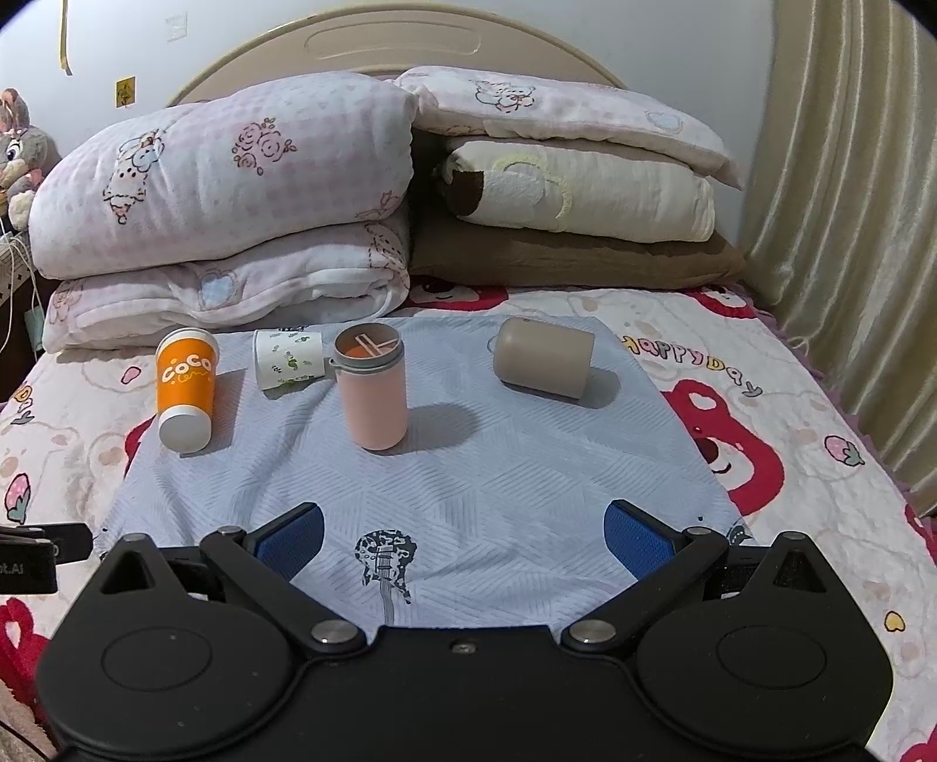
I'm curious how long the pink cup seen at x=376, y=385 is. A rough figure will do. 0.12 m
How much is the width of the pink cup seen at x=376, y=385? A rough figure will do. 0.06 m
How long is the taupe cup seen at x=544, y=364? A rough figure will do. 0.11 m
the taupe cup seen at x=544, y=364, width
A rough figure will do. 0.08 m
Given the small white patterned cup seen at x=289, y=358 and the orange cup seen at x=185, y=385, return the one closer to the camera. the orange cup
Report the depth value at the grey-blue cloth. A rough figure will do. 0.39 m
